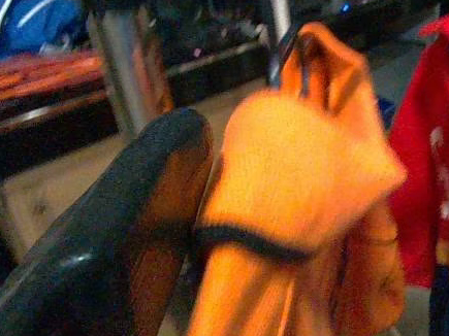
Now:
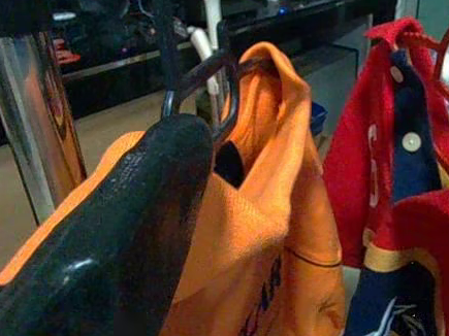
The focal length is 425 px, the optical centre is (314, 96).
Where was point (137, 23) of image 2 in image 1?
[209, 27]
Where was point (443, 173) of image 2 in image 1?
out of view
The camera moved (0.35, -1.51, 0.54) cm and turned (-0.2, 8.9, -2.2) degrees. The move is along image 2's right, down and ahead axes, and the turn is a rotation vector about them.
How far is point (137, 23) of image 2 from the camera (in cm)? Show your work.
Same point in image 1: (209, 27)
Lens distortion: small
Without the rotation = (209, 27) rotated by (0.2, -8.9, 2.2) degrees = (138, 16)
Shift in y = 16 − 23 = -7 px, too small to triangulate
Estimated depth ≈ 81.2 cm
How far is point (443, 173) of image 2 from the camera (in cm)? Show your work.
Same point in image 1: out of view, so can't triangulate
Estimated depth ≈ 30.2 cm
